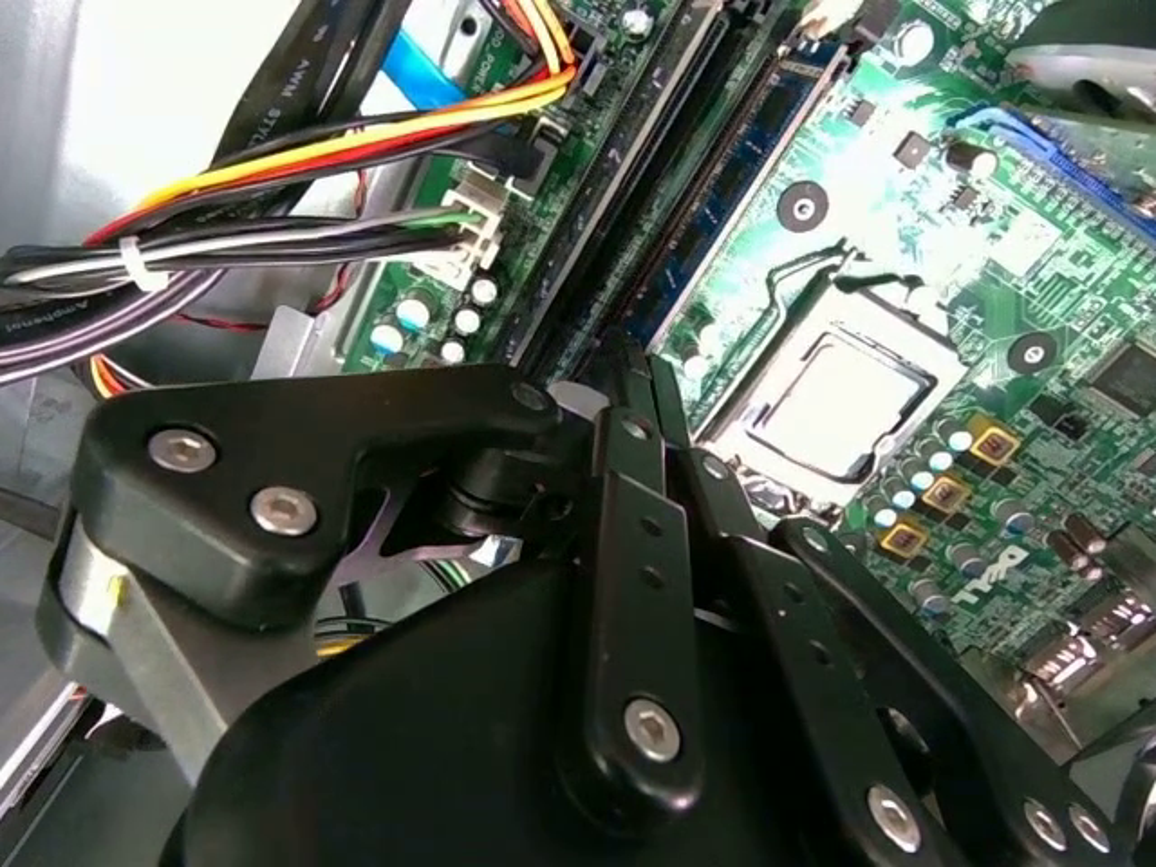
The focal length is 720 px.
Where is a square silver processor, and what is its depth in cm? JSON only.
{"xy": [849, 380], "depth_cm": 18.3}
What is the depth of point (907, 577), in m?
0.22
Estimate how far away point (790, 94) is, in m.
0.15
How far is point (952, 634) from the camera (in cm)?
23.6
